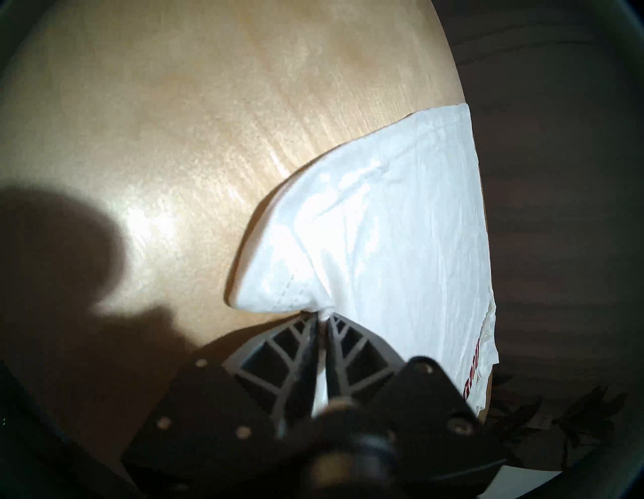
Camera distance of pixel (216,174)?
0.085 metres
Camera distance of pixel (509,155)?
0.789 metres
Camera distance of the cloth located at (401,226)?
0.184 metres
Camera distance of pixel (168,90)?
0.071 metres
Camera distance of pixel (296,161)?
0.112 metres
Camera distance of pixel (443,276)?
0.256 metres
